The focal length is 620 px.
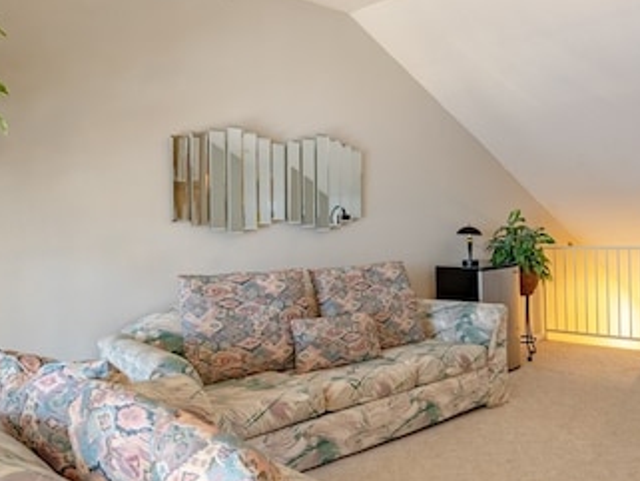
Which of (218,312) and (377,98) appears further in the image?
(377,98)

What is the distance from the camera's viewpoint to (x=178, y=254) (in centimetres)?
374

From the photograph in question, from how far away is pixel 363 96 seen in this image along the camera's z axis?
4.58m

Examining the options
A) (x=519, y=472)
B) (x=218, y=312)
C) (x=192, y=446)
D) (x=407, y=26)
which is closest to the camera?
(x=192, y=446)

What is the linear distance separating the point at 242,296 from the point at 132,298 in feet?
1.94

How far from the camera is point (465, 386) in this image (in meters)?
3.60

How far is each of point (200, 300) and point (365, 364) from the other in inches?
36.8

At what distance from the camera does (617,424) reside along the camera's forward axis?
3.31 metres

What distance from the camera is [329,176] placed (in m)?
4.30

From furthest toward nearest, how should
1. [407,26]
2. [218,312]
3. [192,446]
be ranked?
[407,26], [218,312], [192,446]

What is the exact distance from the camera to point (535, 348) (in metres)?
5.32

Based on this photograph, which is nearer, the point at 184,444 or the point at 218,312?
the point at 184,444

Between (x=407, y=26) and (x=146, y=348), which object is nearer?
(x=146, y=348)

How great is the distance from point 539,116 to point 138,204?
9.84 ft

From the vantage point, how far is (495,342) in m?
3.75

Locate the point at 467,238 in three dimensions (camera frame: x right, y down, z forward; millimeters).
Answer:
(1280, -17, 5178)

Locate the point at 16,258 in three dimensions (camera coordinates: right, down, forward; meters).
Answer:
(-1.39, 0.08, 3.26)

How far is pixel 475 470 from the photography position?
112 inches

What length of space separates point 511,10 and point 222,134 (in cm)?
197

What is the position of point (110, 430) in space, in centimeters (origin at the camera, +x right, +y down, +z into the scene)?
(-34, 32, 113)

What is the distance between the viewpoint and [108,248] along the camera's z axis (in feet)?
11.5

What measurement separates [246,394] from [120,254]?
3.66 ft

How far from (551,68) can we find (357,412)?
2706mm
